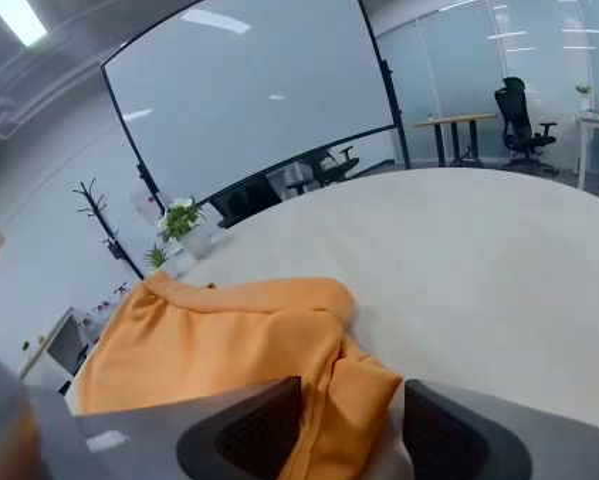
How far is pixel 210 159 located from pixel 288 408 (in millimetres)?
1082

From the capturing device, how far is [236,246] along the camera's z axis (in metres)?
0.478

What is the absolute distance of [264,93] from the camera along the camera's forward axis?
88.4cm

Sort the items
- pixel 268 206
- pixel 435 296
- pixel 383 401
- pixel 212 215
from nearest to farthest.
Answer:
1. pixel 383 401
2. pixel 435 296
3. pixel 268 206
4. pixel 212 215

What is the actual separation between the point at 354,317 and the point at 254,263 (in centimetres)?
22.0

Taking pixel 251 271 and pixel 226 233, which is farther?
pixel 226 233

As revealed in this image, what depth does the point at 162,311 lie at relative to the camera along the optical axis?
0.261 meters

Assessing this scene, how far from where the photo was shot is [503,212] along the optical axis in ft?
0.601

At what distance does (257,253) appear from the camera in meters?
0.377

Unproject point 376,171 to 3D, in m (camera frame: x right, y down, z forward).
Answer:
(1.383, -1.324, 3.803)

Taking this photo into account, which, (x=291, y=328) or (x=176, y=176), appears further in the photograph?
(x=176, y=176)

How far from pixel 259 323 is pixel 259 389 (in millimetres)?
50

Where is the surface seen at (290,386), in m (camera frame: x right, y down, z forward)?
(-0.007, 0.064, 0.083)

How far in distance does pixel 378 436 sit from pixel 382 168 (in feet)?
14.309

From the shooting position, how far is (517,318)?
0.280 ft

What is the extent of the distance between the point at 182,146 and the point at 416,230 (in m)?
1.068

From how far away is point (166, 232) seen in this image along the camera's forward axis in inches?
19.64

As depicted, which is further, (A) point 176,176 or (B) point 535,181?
(A) point 176,176

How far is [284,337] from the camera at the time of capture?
0.109 m

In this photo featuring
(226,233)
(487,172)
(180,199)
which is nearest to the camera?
(487,172)

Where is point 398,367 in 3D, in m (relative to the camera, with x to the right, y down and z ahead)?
(0.057, 0.077, 0.106)

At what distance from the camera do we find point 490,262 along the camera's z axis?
5.34 inches

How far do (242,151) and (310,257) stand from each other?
0.862 metres
